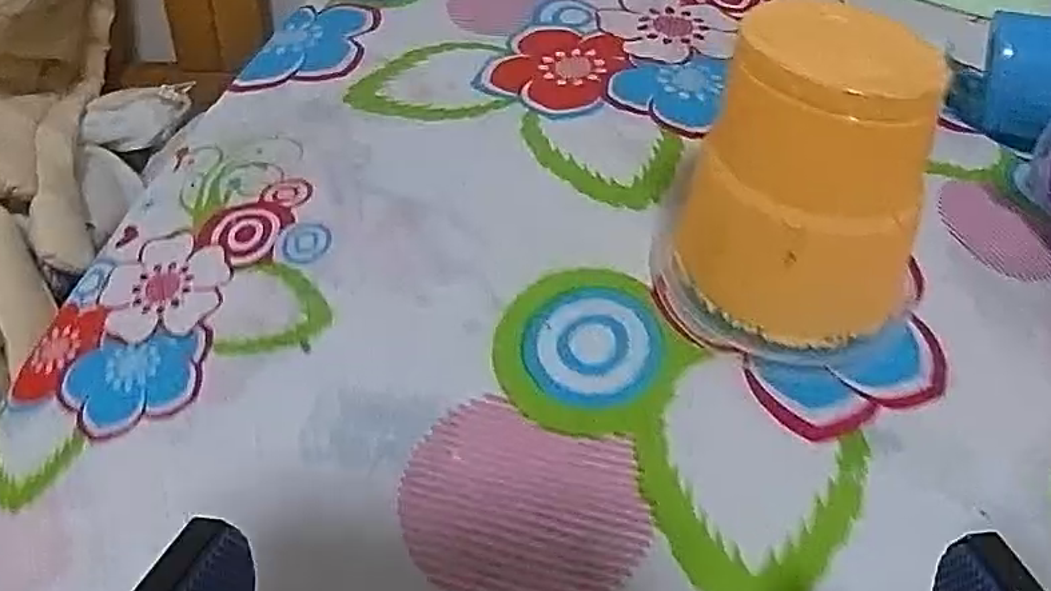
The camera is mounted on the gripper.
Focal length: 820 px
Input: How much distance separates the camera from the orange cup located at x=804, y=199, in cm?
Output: About 18.8 centimetres from the camera.
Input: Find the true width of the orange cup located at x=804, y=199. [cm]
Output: Around 5.7 centimetres across.
